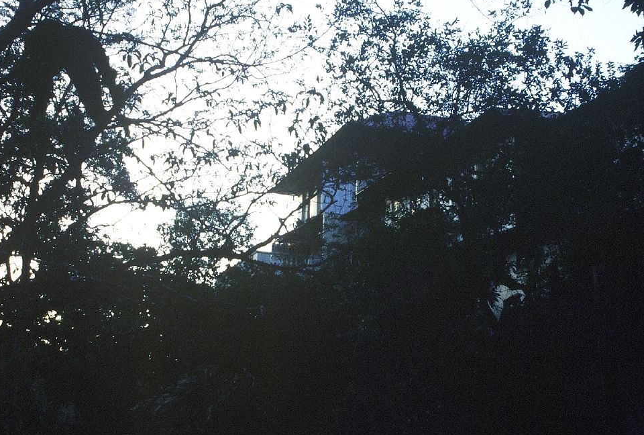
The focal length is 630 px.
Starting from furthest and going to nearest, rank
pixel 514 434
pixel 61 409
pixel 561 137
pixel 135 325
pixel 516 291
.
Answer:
pixel 135 325
pixel 61 409
pixel 516 291
pixel 561 137
pixel 514 434

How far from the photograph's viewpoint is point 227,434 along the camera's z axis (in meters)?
12.6

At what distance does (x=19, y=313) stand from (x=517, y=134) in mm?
7699

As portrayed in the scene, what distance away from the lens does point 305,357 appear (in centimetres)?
1389

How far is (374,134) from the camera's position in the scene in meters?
10.7

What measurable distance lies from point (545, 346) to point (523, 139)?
120 inches

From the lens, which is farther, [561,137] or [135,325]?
[135,325]

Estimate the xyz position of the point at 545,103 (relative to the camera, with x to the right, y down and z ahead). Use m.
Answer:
(3.42, -1.73, 9.60)

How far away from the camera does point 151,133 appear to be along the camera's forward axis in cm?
1142

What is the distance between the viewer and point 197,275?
1566 centimetres

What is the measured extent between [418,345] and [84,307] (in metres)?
5.82

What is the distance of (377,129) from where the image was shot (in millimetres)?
10672

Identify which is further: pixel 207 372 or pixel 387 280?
pixel 207 372

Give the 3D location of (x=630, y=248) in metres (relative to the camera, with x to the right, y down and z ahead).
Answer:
(3.65, 0.37, 7.35)

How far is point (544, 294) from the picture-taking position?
28.3 ft

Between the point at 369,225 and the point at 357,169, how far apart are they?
3.67 ft

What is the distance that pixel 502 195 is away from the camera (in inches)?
361

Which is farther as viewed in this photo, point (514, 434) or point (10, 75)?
point (10, 75)

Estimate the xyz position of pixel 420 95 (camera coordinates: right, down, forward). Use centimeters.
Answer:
(166, -204, 1062)

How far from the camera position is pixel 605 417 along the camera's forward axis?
6.57 meters

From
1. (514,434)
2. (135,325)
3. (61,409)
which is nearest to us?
(514,434)

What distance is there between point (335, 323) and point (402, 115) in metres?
5.14

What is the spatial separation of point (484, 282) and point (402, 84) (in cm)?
362
